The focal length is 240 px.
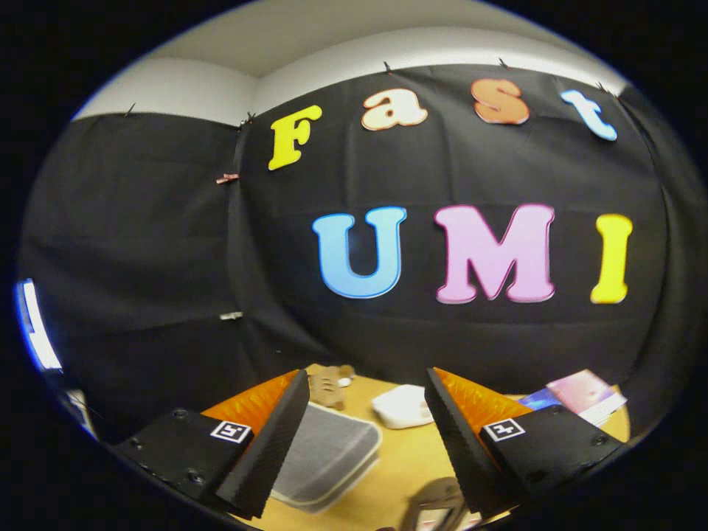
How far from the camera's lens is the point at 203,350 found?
0.880 metres

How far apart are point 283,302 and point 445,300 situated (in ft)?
2.244

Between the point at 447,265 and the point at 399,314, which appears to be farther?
the point at 399,314

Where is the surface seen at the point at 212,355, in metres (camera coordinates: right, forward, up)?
(-0.662, 0.906, -0.460)

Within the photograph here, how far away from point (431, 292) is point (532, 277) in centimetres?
31.8

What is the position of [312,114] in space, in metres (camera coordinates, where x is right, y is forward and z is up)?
(-0.202, 0.880, 0.783)

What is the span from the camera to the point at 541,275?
21.36 inches

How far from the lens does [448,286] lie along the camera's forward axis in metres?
0.683

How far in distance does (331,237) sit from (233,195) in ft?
2.296

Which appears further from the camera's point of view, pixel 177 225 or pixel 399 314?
pixel 177 225

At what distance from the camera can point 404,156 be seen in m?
0.708

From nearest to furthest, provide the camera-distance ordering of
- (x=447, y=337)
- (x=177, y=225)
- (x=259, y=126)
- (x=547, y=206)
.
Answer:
(x=547, y=206), (x=447, y=337), (x=177, y=225), (x=259, y=126)

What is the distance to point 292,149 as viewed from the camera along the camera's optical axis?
944 mm

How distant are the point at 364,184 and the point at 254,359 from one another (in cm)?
105.6

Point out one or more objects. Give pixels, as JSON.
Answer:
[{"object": "wooden table", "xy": [403, 462]}, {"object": "translucent grey storage box", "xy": [328, 457]}]

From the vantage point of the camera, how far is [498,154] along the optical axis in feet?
1.843

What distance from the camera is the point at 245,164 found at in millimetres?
1111

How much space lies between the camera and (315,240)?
0.905 metres
